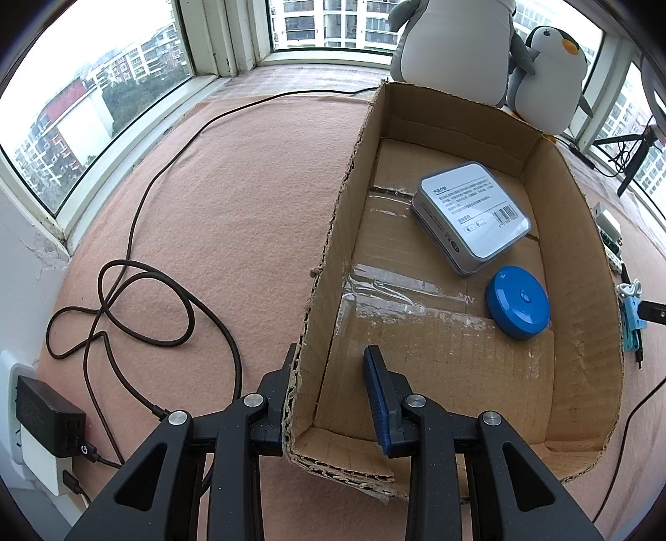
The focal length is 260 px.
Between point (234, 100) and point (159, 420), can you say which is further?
point (234, 100)

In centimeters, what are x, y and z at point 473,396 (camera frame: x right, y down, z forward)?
(7.8, 6.4, 11.9)

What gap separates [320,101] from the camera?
10.24 inches

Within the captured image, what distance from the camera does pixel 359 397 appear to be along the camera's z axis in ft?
0.40

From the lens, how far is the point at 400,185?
183mm

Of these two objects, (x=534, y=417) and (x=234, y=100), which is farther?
(x=234, y=100)

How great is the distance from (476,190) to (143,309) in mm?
250

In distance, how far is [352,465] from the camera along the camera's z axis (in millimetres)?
69

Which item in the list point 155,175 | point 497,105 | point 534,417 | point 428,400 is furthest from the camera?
point 497,105

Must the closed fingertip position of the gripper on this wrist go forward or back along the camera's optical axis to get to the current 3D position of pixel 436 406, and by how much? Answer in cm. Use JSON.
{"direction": "back", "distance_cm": 5.7}

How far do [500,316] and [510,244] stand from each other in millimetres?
48

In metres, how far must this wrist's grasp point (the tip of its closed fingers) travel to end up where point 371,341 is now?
0.02

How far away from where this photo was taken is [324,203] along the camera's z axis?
183 mm

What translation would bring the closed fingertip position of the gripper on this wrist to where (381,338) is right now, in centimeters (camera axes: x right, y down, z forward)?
(2.5, -0.5, 0.4)

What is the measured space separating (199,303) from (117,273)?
10.4cm

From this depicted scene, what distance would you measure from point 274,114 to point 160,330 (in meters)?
0.26

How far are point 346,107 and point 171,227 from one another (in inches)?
9.14

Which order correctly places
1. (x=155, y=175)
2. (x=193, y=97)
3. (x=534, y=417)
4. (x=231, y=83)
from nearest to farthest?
(x=534, y=417), (x=155, y=175), (x=193, y=97), (x=231, y=83)

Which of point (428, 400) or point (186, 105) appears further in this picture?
point (186, 105)

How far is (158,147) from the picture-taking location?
0.23 meters

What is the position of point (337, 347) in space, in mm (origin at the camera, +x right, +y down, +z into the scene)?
(1, 34, 133)

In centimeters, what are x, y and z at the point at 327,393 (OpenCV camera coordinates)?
(-0.4, 5.6, 12.2)

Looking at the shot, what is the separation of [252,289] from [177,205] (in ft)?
0.39

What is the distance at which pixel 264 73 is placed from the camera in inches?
13.09

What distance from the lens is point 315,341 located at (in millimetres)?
93

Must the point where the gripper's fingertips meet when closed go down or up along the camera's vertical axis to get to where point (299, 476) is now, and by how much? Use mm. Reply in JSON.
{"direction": "down", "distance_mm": 68}

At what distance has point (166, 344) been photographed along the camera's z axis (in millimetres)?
135
